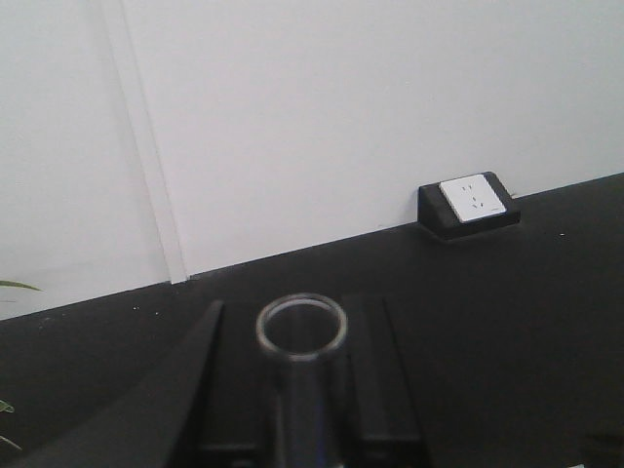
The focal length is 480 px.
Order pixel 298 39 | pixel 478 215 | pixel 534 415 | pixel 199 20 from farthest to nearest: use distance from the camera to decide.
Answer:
pixel 478 215
pixel 298 39
pixel 199 20
pixel 534 415

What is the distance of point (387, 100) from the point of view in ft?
2.53

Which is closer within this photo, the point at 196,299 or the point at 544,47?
the point at 196,299

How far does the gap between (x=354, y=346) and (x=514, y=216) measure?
0.80 meters

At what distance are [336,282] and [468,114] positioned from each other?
372 millimetres

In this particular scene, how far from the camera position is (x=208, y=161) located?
72.1 centimetres

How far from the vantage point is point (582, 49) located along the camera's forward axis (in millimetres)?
841

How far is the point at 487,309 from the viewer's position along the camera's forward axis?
0.62 meters

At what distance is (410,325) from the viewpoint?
0.61 metres

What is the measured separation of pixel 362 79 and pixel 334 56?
2.27 inches

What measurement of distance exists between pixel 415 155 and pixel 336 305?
2.487ft

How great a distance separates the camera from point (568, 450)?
42.9cm

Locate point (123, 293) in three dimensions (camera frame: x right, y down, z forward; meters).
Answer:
(-0.277, 0.124, 0.746)

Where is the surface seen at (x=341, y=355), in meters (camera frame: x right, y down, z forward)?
(0.007, 0.027, 0.092)

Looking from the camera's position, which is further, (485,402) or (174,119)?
(174,119)

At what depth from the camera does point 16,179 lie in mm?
651

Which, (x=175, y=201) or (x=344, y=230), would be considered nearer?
(x=175, y=201)

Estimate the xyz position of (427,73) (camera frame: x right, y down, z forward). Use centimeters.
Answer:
(19.9, -22.4, 77.2)

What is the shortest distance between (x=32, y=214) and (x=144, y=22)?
1.001ft

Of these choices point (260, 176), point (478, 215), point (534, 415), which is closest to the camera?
point (534, 415)

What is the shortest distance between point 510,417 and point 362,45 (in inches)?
20.85

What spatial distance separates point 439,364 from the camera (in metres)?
0.55

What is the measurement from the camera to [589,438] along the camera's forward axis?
43.9cm
